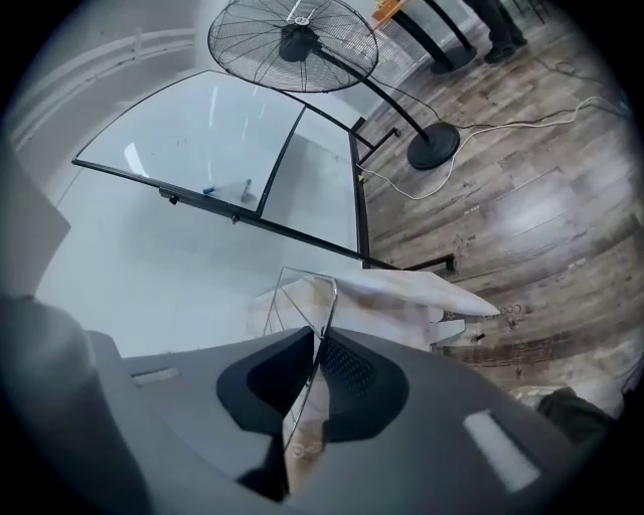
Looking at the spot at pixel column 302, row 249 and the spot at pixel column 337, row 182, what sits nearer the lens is the spot at pixel column 302, row 249.
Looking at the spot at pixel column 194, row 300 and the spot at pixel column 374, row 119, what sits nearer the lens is the spot at pixel column 194, row 300.
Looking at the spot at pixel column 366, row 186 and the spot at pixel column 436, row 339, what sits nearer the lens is the spot at pixel column 436, row 339.
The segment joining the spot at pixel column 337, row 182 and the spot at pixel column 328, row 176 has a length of 9 cm.
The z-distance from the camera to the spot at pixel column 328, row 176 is 116 cm.
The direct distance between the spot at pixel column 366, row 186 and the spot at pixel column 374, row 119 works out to 101 cm.
